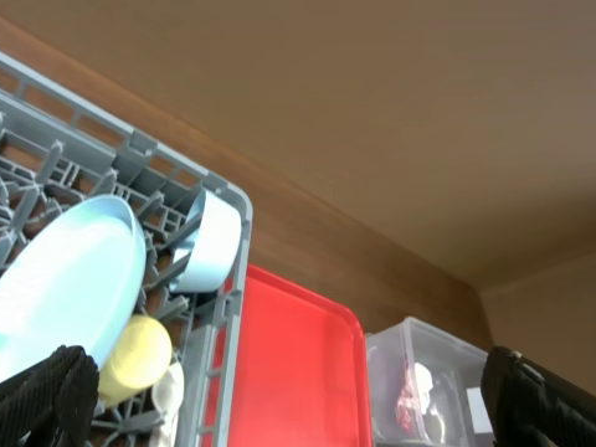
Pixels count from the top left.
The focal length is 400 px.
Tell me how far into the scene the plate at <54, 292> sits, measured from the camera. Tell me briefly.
Approximately 31.3 centimetres.
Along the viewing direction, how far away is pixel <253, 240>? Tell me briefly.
The depth is 61.4 centimetres.
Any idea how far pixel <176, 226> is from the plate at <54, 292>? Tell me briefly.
roughly 19.8 centimetres
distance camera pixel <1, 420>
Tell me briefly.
Maybe 6.5 centimetres.
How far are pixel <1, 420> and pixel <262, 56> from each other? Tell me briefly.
I'd say 52.8 centimetres.
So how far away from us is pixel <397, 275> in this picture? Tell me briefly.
85.7 centimetres or so.
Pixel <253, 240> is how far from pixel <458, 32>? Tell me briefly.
Close to 39.1 centimetres.
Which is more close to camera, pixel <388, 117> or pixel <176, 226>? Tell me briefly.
It's pixel <176, 226>.
